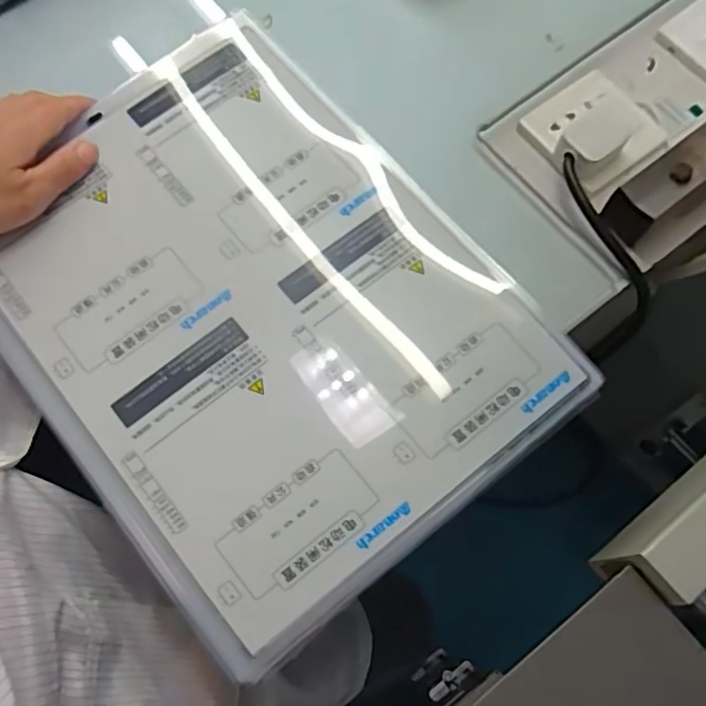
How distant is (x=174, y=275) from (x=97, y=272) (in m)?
0.053

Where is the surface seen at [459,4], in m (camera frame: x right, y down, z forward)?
(0.089, -0.296, 0.586)

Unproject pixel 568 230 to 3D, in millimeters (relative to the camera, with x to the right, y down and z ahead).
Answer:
(162, -88, 495)

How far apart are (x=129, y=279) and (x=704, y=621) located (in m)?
0.438

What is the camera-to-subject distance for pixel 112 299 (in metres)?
0.401

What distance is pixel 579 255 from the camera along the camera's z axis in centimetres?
49.3

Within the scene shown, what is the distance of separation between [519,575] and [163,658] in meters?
0.653

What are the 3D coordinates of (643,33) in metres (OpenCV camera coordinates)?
(0.245, -0.264, 0.582)

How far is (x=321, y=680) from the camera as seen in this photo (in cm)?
47.5

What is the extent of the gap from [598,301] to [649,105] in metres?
0.191

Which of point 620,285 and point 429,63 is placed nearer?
point 620,285

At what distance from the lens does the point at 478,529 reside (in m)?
0.967

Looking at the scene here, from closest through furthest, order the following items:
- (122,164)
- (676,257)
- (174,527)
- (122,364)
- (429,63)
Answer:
(174,527) < (122,364) < (122,164) < (676,257) < (429,63)

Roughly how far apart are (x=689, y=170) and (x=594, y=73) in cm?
12.5

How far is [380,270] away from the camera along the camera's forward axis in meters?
0.419

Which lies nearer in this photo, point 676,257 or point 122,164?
point 122,164

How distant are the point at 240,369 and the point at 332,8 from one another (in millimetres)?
397

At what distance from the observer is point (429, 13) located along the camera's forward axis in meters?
0.584

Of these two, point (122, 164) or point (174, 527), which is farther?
point (122, 164)

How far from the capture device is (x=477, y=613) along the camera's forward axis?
88.2 cm

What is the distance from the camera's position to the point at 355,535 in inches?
13.76

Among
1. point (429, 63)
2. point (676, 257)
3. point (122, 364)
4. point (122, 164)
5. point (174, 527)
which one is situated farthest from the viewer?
point (429, 63)

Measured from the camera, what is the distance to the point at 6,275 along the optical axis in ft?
1.337
